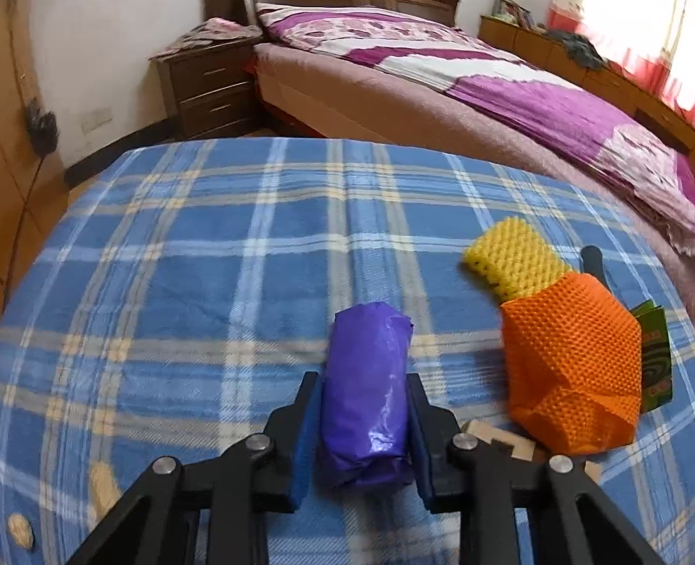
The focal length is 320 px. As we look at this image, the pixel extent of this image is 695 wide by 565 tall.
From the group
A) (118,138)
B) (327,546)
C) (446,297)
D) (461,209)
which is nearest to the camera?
(327,546)

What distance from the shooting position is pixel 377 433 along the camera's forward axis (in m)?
0.09

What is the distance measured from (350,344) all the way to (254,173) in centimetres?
16.6

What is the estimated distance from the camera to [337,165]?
238 mm

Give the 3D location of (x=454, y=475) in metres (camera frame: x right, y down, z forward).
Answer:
(0.026, 0.048, 0.067)

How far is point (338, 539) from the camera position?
0.290ft

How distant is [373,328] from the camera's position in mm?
121

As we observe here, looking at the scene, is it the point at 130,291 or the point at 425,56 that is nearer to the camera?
the point at 130,291

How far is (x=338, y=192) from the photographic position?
0.703ft

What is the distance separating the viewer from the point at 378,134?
0.89m

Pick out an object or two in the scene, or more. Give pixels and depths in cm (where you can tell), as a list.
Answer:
- blue plaid tablecloth [187,279]: 15.9 cm
- curtained window [682,34]

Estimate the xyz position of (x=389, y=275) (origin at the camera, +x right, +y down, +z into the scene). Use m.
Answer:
(0.022, -0.004, 0.169)

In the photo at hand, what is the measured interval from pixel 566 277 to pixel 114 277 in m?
0.24

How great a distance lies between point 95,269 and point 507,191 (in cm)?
31.7

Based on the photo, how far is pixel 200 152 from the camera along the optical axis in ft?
0.81

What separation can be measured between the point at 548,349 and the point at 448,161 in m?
0.20

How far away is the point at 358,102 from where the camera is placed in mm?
885

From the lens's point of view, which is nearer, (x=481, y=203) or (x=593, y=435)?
(x=593, y=435)
